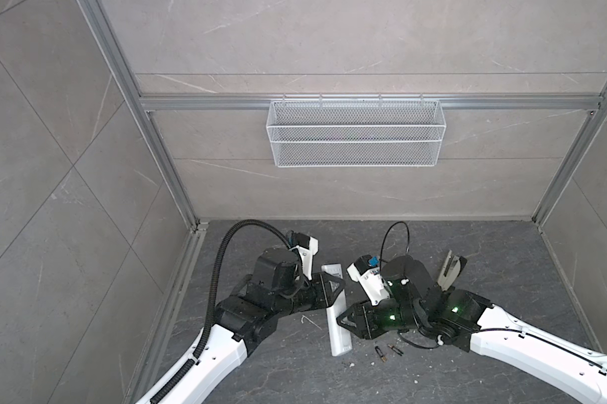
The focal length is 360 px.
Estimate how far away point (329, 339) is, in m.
0.725
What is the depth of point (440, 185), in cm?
115.9
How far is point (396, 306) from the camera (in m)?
0.625
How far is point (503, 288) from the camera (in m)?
1.060
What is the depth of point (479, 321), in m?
0.520
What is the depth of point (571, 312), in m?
1.013
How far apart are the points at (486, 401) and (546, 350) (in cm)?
44.8
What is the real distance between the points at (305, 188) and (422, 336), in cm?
73.8
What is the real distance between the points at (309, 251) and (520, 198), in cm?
84.5
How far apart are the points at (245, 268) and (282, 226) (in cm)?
19.8
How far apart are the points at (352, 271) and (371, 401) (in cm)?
36.3
